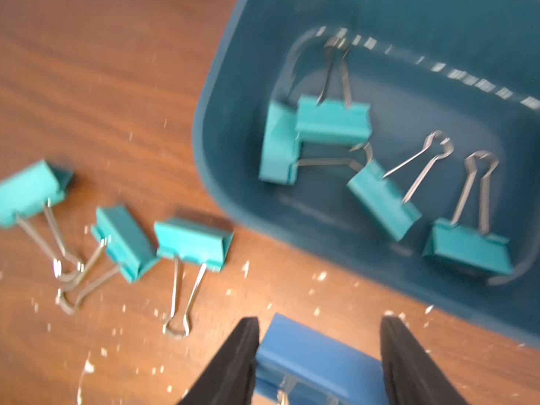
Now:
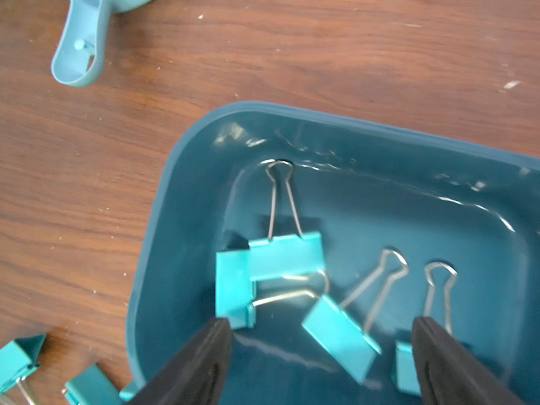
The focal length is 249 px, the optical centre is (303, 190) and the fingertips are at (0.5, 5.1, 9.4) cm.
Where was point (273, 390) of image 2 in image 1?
[310, 237]
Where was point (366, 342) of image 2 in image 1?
[406, 210]
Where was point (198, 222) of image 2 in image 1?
[257, 69]
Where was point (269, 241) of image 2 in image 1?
[318, 103]
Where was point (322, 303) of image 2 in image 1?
[370, 166]
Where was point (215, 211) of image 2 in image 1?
[272, 65]
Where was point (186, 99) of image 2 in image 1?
out of view
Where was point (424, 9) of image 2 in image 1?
out of view
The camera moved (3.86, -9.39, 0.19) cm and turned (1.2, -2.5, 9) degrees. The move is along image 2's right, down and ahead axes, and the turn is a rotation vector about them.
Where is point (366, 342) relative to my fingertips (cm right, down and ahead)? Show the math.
Match in image 1: (406, 210)
Lens distortion: small
With the camera's turn undone = (406, 210) rotated by (-1.2, 2.5, -9) degrees = (421, 198)
Parallax in y = 198 - 342 = -144 px
Pixels from centre = 198 - 190 = 8 px
Depth = (focal length * move down - pixels from centre * move ahead) / parallax = (249 * (-9.39) - 8 * 0.19) / (-144) = (-2338.11 - 1.52) / (-144) = -2339.63 / (-144) = 16.2 cm
Right of the camera: about 4.1 cm
Down from the camera: about 9.2 cm
Offset = (right, down, depth) - fingertips = (4.1, 9.2, 16.2) - (0.5, 5.1, 9.4) = (3.6, 4.1, 6.8) cm
Between the fingers? no
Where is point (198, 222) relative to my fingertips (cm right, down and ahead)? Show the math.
Match in image 1: (257, 69)
Lens distortion: small
With the camera's turn undone = (257, 69) rotated by (-1.2, 2.5, -9) degrees = (251, 84)
Parallax in y = 84 - 222 = -138 px
Pixels from centre = 84 - 190 = -106 px
Depth = (focal length * move down - pixels from centre * move ahead) / parallax = (249 * (-9.39) - (-106) * 0.19) / (-138) = (-2338.11 - (-20.14)) / (-138) = -2317.97 / (-138) = 16.8 cm
Right of the camera: about -7.1 cm
Down from the camera: about 2.0 cm
Offset = (right, down, depth) - fingertips = (-7.1, 2.0, 16.8) - (0.5, 5.1, 9.4) = (-7.6, -3.1, 7.4) cm
Between the fingers? no
